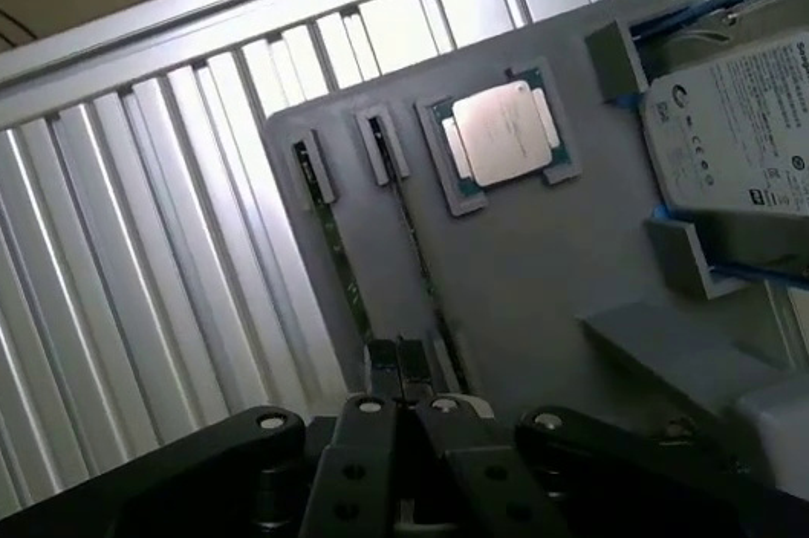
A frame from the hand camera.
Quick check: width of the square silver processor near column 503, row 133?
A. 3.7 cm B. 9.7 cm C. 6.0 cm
A. 3.7 cm
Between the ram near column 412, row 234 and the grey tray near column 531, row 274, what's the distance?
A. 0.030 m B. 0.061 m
B. 0.061 m
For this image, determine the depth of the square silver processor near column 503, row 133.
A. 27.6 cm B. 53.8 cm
A. 27.6 cm
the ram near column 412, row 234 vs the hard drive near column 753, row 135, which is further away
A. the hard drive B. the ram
B. the ram
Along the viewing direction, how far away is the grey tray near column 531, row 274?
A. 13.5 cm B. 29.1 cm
B. 29.1 cm
